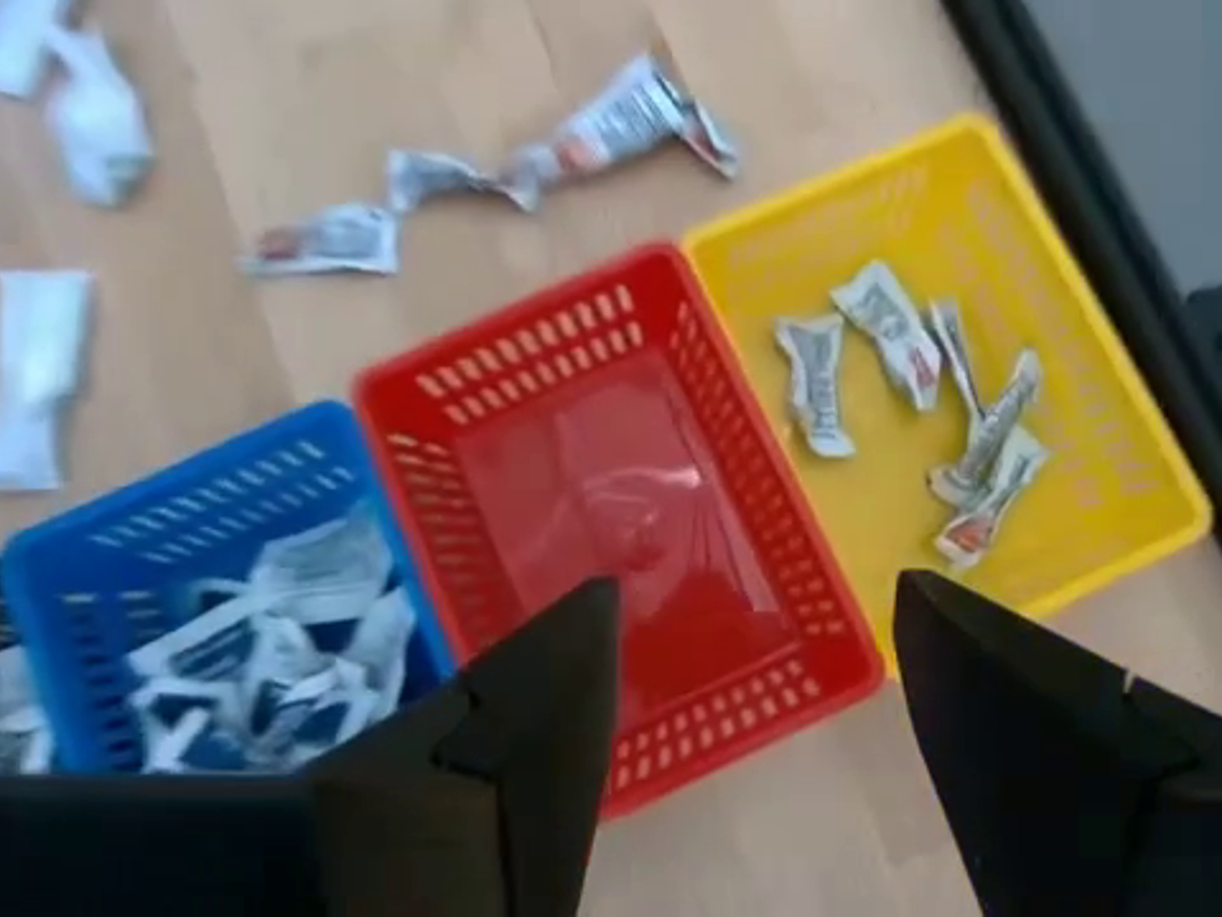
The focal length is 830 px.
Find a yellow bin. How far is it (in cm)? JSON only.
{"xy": [930, 207], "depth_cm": 29.6}
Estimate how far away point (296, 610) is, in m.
0.279
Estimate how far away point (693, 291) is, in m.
0.255
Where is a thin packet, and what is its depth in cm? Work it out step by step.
Location: (871, 301)
Opposite edges: (855, 276), (938, 392)
Apparent span = √((938 − 855)² + (392 − 276)²) = 143 px
Physical span ≈ 5.3 cm
Distance from the camera = focal length × physical span ÷ apparent span = 830 × 5.3 ÷ 143 = 30.8 cm
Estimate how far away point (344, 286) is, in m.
0.318
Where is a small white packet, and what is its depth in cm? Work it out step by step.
Location: (42, 327)
Opposite edges: (13, 489), (48, 270)
Apparent span = √((48 − 13)² + (489 − 270)²) = 222 px
Physical span ≈ 8.6 cm
Distance from the camera = focal length × physical span ÷ apparent span = 830 × 8.6 ÷ 222 = 32.2 cm
